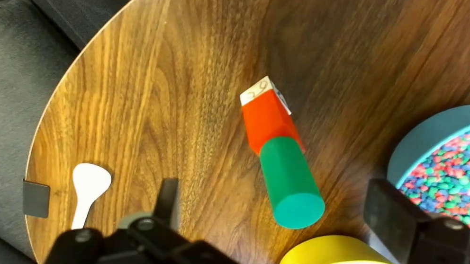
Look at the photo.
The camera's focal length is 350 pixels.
object length the dark-green cylindrical block: 0.061 metres
estimated width of the dark-green cylindrical block: 0.027 metres
the dark-green cylindrical block distance from lens: 0.188 metres
the light-blue round bowl z-depth: 0.285 metres
